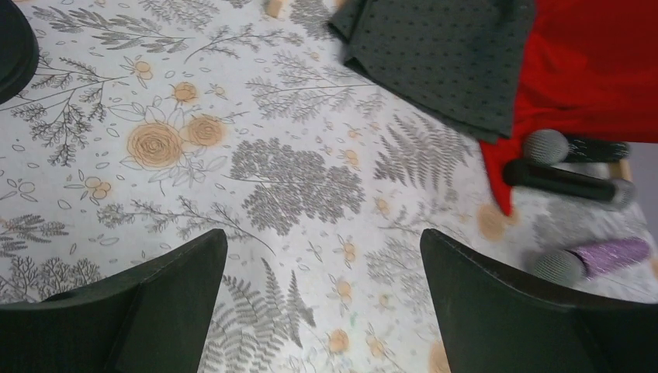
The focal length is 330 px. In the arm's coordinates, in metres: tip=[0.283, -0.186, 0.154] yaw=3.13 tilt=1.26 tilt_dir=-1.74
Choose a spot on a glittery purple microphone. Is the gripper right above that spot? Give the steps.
Glittery purple microphone: at (567, 266)
Going straight down, the gripper lands at: (252, 268)
Gap right in the image ≈ 0.334 m
Gap up in the image ≈ 0.013 m
Image right, in the arm's axes = (cos(yaw), sin(yaw)) = (cos(3.13), sin(3.13)) = (-1.000, 0.012)
Image up, in the arm's axes = (-sin(yaw), cos(yaw)) = (-0.012, -1.000)
Move = gap right · image right + gap up · image up = 0.334 · (-1.000, 0.012) + 0.013 · (-0.012, -1.000) = (-0.334, -0.009) m
Target = tip + move = (0.283, -0.186) + (-0.334, -0.009) = (-0.051, -0.195) m
Distance to move = √((-0.334)² + (-0.009)²) = 0.334 m
Lined up (within 0.02 m)? 0.334 ≥ 0.02, so no
